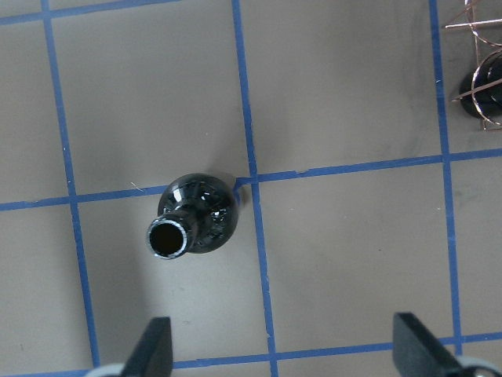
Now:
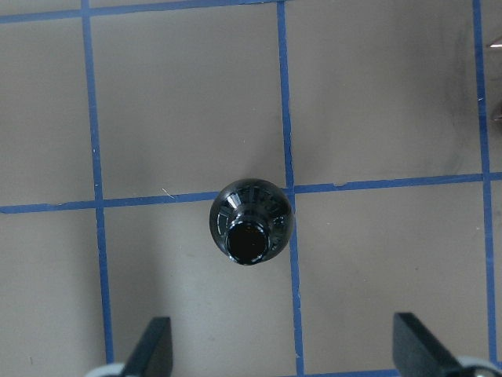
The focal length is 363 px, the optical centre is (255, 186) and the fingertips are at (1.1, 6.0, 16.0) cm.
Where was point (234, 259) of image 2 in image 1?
[157, 253]
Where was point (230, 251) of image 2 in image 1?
[152, 246]
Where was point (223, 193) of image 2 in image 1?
[171, 187]
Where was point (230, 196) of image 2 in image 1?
[177, 190]
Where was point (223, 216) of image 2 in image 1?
[168, 210]
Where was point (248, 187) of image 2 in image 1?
[194, 182]
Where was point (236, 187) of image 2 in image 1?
[183, 181]
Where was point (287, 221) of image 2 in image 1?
[230, 212]
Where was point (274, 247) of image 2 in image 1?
[219, 237]
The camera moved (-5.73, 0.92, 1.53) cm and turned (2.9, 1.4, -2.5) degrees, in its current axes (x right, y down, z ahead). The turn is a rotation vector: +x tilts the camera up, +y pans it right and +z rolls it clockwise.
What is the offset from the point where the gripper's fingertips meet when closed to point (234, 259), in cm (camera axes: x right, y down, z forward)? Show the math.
In image 1: (157, 253)
Lens distortion: small
Corrected for the turn = (157, 253) rotated by (-2.9, -1.4, 2.5) degrees = (143, 268)
Parallax in x = 143 − 234 = -91 px
Pixels from centre = 143 − 255 = -112 px
Depth = (focal length × move right − pixels from centre × move ahead) / parallax = (363 × (-5.73) − (-112) × 1.53) / (-91) = (-2079.99 − (-171.36)) / (-91) = -1908.63 / (-91) = 21.0 cm
Right of the camera = (x − centre x) × depth / focal length = (234 − 255) × 21.0 / 363 = -1.2 cm
Down from the camera = (y − centre y) × depth / focal length = (259 − 186) × 21.0 / 363 = 4.2 cm
From the fingertips = (right, down, depth) − fingertips = (-1.2, 4.2, 21.0) − (1.1, 6.0, 16.0) = (-2.3, -1.8, 5.0) cm
If I closed now, would that point be between the fingertips? no
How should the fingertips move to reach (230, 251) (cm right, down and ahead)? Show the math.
In image 1: (152, 246)
Lens distortion: small
Corrected for the turn = (152, 246) rotated by (-2.9, -1.4, 2.5) degrees = (138, 261)
Parallax in x = 138 − 230 = -92 px
Pixels from centre = 138 − 255 = -117 px
Depth = (focal length × move right − pixels from centre × move ahead) / parallax = (363 × (-5.73) − (-117) × 1.53) / (-92) = (-2079.99 − (-179.01)) / (-92) = -1900.98 / (-92) = 20.7 cm
Right of the camera = (x − centre x) × depth / focal length = (230 − 255) × 20.7 / 363 = -1.4 cm
Down from the camera = (y − centre y) × depth / focal length = (251 − 186) × 20.7 / 363 = 3.7 cm
From the fingertips = (right, down, depth) − fingertips = (-1.4, 3.7, 20.7) − (1.1, 6.0, 16.0) = (-2.5, -2.3, 4.7) cm
If I closed now, would that point be between the fingertips? no
